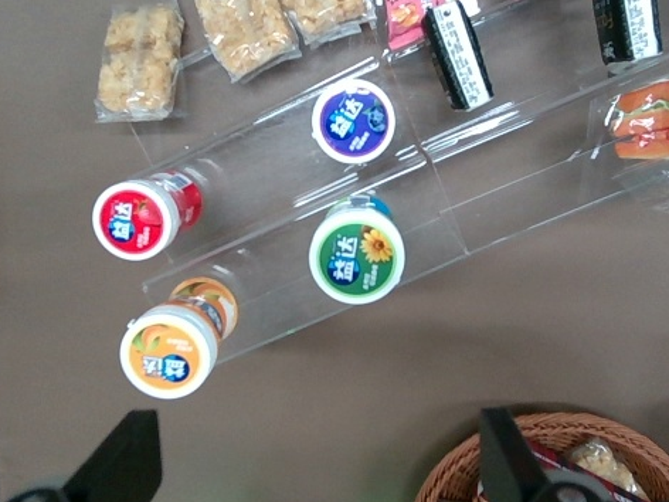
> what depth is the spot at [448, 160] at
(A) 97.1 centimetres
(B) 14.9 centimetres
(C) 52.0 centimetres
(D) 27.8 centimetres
(C)
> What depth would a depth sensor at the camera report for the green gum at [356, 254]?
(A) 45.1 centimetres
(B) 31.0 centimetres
(B)
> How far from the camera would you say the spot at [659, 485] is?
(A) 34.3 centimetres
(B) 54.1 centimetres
(B)
